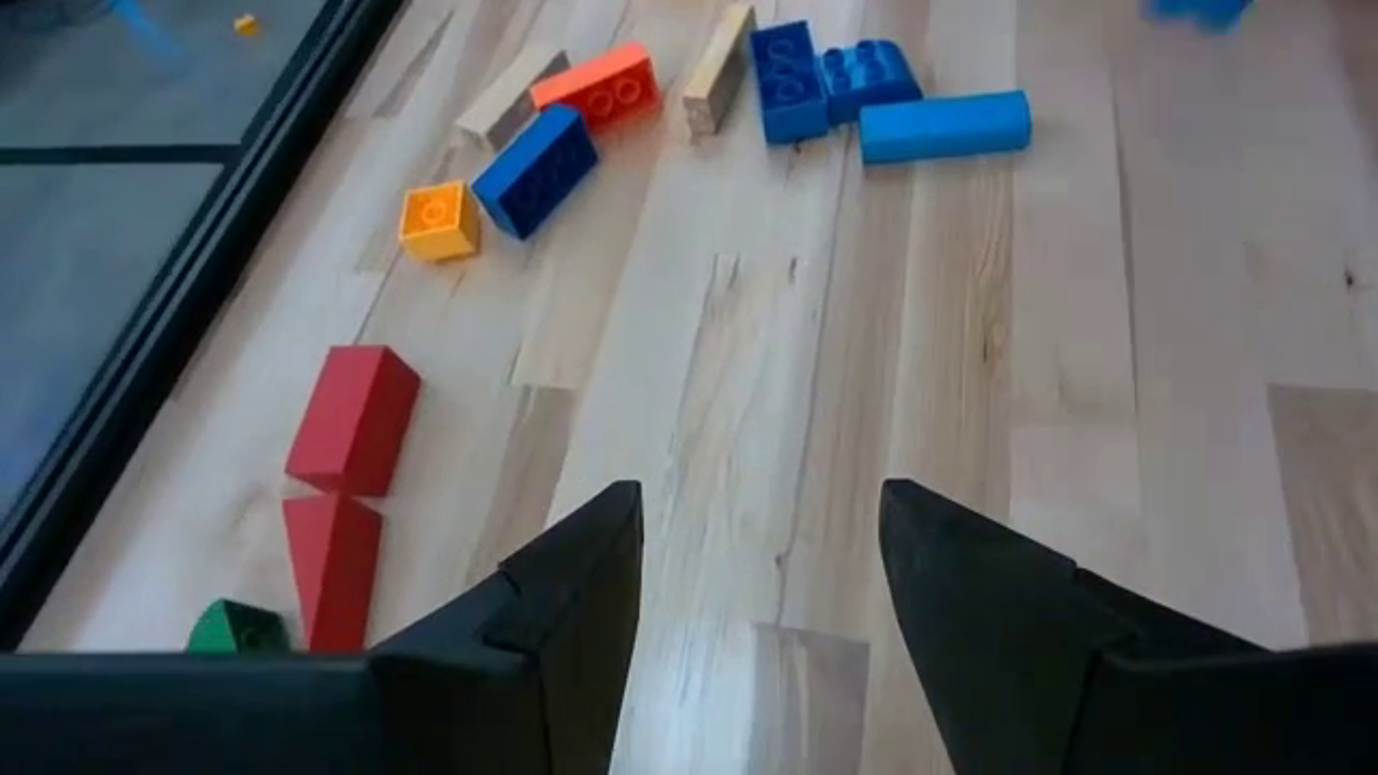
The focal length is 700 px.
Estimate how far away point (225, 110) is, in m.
2.118
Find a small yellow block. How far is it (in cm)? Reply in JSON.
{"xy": [438, 233], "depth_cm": 34.5}
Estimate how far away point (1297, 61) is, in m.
0.320
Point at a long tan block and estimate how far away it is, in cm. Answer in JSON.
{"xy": [500, 110], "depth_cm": 38.9}
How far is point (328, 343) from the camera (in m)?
0.353
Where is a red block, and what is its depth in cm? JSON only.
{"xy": [347, 448], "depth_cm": 28.4}
